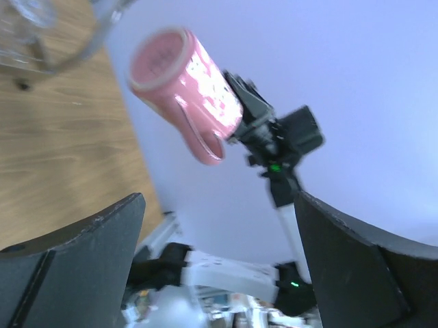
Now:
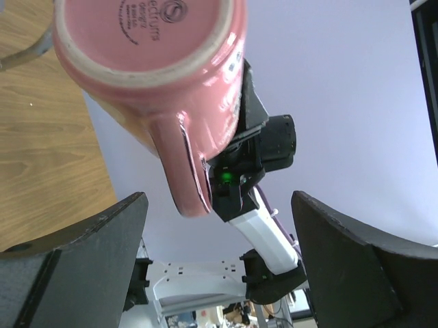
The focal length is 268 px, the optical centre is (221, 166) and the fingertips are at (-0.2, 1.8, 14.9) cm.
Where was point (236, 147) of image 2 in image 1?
[267, 140]
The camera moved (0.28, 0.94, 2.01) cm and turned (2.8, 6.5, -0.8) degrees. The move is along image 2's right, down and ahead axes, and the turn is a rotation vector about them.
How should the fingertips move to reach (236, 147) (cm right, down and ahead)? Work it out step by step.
Match in image 1: (267, 140)
Lens distortion: small
With the camera's turn undone = (267, 140) rotated by (-2.8, -6.5, 0.8) degrees = (236, 154)
Shift in y = 154 - 147 = 7 px, too small to triangulate
Depth by eye ~ 35.5 cm
Right of the camera = (x - centre x) * depth / focal length = (236 - 221) * 35.5 / 268 = 2.0 cm
Down from the camera = (y - centre y) * depth / focal length = (147 - 166) * 35.5 / 268 = -2.5 cm
From the fingertips = (right, down, depth) - fingertips = (2.0, -2.5, 35.5) - (-0.2, 1.8, 14.9) = (2.2, -4.3, 20.6) cm
Would closing now pinch that exact spot? no
